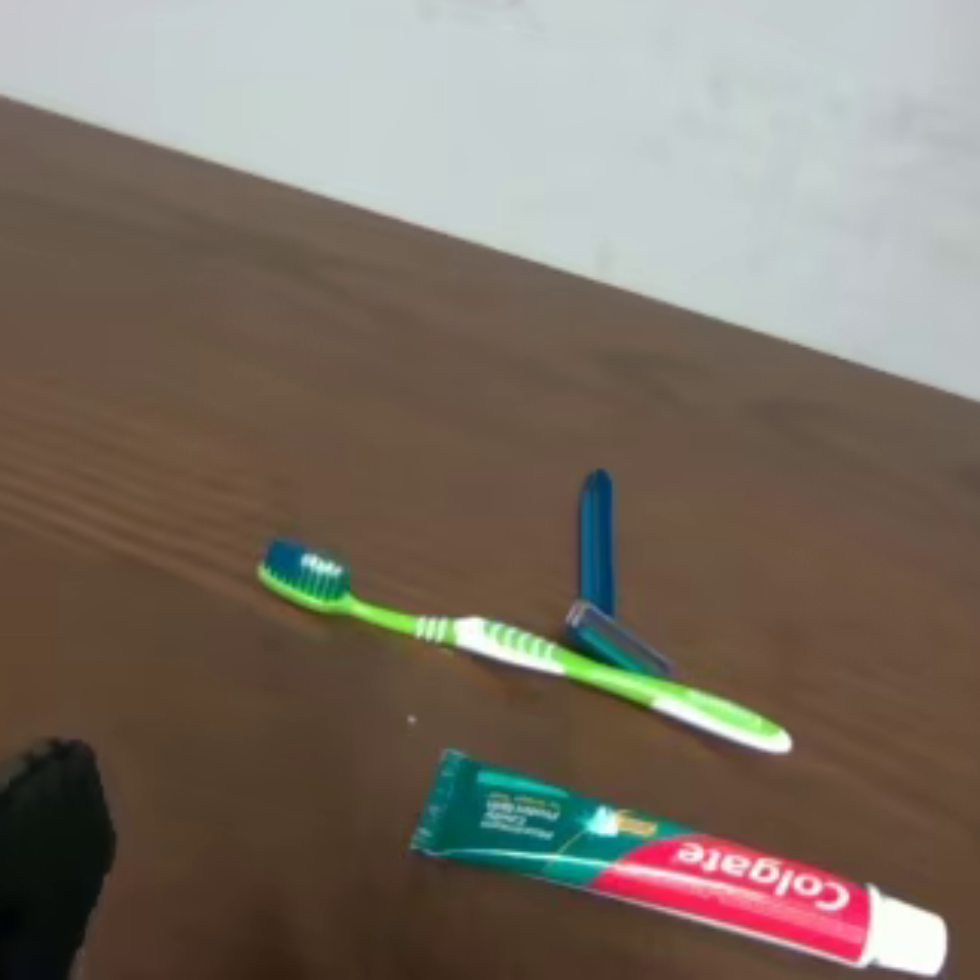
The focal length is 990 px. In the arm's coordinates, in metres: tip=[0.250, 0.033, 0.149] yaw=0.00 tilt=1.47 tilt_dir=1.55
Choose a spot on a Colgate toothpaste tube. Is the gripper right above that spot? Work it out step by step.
Colgate toothpaste tube: pixel (674, 859)
Going straight down, the gripper lands: below the picture
Gap right in the picture ≈ 0.074 m
Gap up in the picture ≈ 0.101 m
Picture right, in the arm's axes = (cos(yaw), sin(yaw)) = (cos(0.00), sin(0.00)) = (1.000, 0.000)
Picture up, in the arm's axes = (-sin(yaw), cos(yaw)) = (0.000, 1.000)
Move = gap right · picture right + gap up · picture up = 0.074 · (1.000, 0.000) + 0.101 · (0.000, 1.000) = (0.074, 0.101) m
Goal = tip + move = (0.250, 0.033) + (0.074, 0.101) = (0.324, 0.134) m
Length of the move = √(0.074² + 0.101²) = 0.125 m
Lined up (within 0.02 m)? 0.125 ≥ 0.02, so no
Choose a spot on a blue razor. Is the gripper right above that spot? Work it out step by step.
Blue razor: pixel (595, 561)
Going straight down, the gripper lands: below the picture
Gap right in the picture ≈ 0.059 m
Gap up in the picture ≈ 0.235 m
Picture right, in the arm's axes = (cos(yaw), sin(yaw)) = (cos(0.00), sin(0.00)) = (1.000, 0.000)
Picture up, in the arm's axes = (-sin(yaw), cos(yaw)) = (0.000, 1.000)
Move = gap right · picture right + gap up · picture up = 0.059 · (1.000, 0.000) + 0.235 · (0.000, 1.000) = (0.059, 0.235) m
Goal = tip + move = (0.250, 0.033) + (0.059, 0.235) = (0.309, 0.268) m
Length of the move = √(0.059² + 0.235²) = 0.242 m
Lined up (within 0.02 m)? 0.242 ≥ 0.02, so no
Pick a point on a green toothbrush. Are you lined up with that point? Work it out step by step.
Green toothbrush: pixel (518, 643)
Going straight down, the gripper lands: below the picture
Gap right in the picture ≈ 0.030 m
Gap up in the picture ≈ 0.180 m
Picture right, in the arm's axes = (cos(yaw), sin(yaw)) = (cos(0.00), sin(0.00)) = (1.000, 0.000)
Picture up, in the arm's axes = (-sin(yaw), cos(yaw)) = (0.000, 1.000)
Move = gap right · picture right + gap up · picture up = 0.030 · (1.000, 0.000) + 0.180 · (0.000, 1.000) = (0.030, 0.180) m
Goal = tip + move = (0.250, 0.033) + (0.030, 0.180) = (0.280, 0.213) m
Length of the move = √(0.030² + 0.180²) = 0.182 m
Lined up (within 0.02 m)? 0.182 ≥ 0.02, so no
